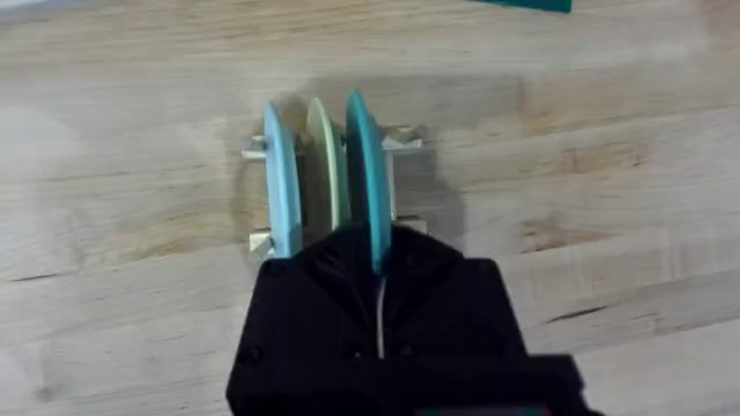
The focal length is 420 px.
What's the z-distance of point (x=437, y=80) from the camera? -> 31.6 cm.
What's the z-distance of point (x=87, y=111) from the camera? -> 28.9 cm.
What's the z-distance of point (x=642, y=114) from the camera? -> 33.8 cm.
What's the z-distance of the dish rack @ (x=399, y=146) from the camera? -> 30.4 cm.
What's the z-distance of point (x=139, y=259) from the camera? -> 30.1 cm.
What's the z-distance of point (x=209, y=359) from the camera? -> 31.3 cm.
Length of the straight line joining the dish rack @ (x=399, y=146) and point (x=87, y=111)? -> 21.6 cm.
